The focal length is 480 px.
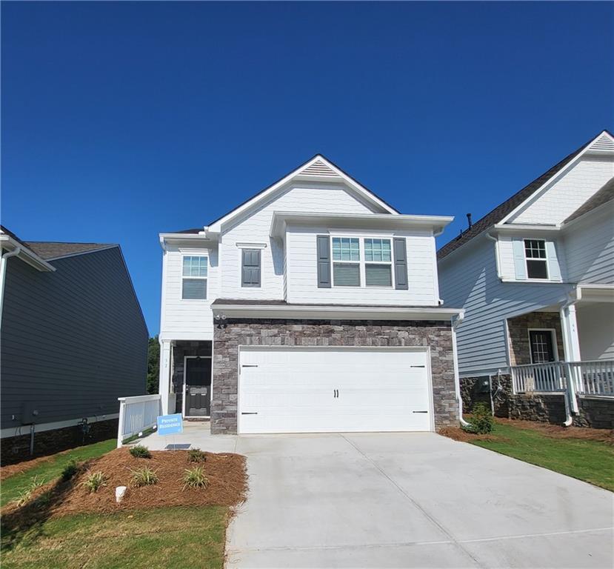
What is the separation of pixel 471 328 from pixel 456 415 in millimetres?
6590

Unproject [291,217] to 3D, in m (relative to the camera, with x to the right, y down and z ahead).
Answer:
(-0.41, -1.76, 12.60)

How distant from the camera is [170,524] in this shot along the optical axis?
5195mm

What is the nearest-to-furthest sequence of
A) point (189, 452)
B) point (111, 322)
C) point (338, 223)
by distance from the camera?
point (189, 452) < point (338, 223) < point (111, 322)

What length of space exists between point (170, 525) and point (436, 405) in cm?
805

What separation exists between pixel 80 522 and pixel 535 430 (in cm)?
1074

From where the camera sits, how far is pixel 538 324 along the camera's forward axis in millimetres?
15633

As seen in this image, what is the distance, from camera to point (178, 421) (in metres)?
8.33

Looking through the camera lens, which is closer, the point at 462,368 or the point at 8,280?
the point at 8,280

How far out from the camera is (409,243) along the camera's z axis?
13.2 metres

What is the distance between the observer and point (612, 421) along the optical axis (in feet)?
35.3

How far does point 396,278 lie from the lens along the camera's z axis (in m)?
12.8

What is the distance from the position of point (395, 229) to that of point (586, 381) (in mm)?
6045

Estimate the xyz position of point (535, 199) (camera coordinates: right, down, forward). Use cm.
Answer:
(771, -287, 1620)

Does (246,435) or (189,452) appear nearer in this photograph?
(189,452)

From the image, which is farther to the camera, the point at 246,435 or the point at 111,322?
the point at 111,322

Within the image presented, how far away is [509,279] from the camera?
50.8ft

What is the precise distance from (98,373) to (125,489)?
509 inches

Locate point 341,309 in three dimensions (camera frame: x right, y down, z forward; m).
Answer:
(0.84, 0.60, 11.60)

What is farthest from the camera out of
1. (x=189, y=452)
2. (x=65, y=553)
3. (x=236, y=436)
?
(x=236, y=436)

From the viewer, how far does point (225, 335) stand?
1136 cm

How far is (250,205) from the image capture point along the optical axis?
14.2 metres

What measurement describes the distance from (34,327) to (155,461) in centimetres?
742
